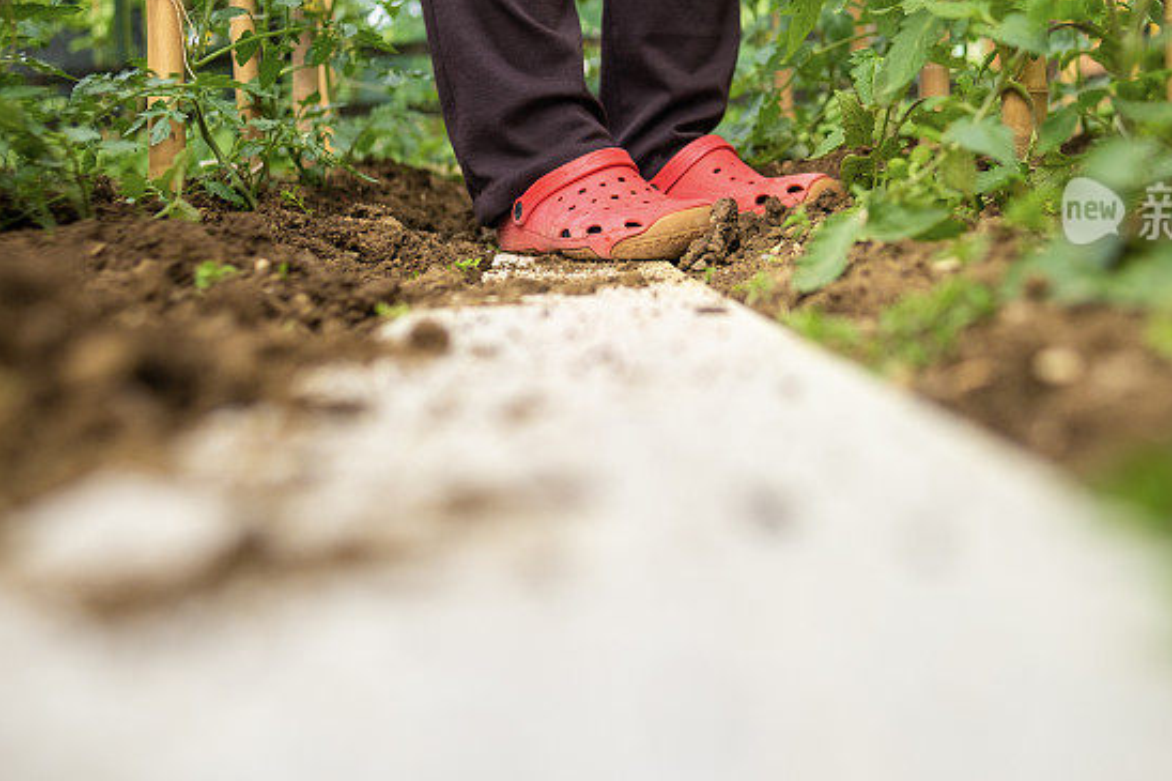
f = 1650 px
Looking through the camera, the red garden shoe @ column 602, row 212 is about 1.997 m away.
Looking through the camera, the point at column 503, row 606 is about 0.893 m away.
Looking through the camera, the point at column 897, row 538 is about 0.934 m away.
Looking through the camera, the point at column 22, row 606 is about 0.887 m away.
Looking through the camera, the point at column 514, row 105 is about 2.062 m away.
